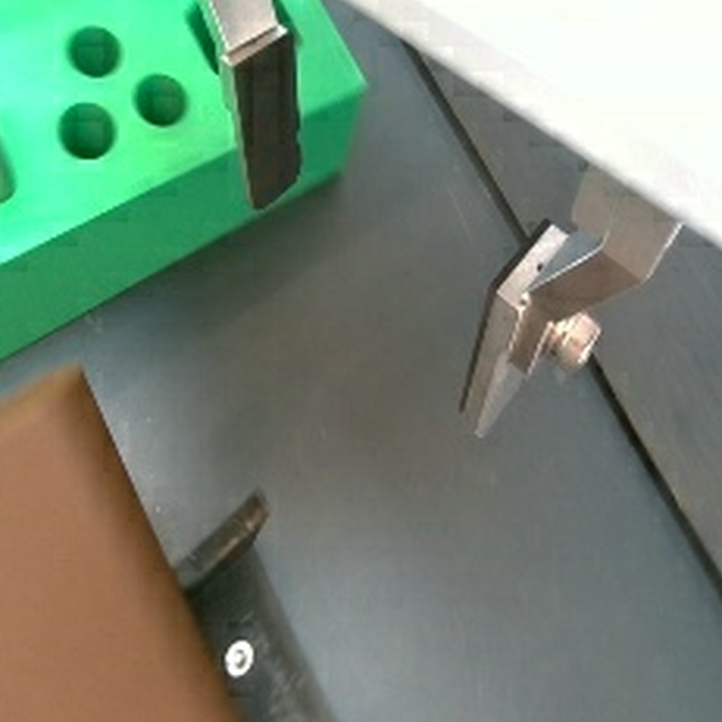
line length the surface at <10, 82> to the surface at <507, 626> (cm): 28.0
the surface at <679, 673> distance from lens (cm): 25.5
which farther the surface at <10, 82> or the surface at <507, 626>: surface at <507, 626>
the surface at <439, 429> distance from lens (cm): 25.5
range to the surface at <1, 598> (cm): 10.1
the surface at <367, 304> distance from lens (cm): 26.4
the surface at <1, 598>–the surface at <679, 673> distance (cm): 30.0
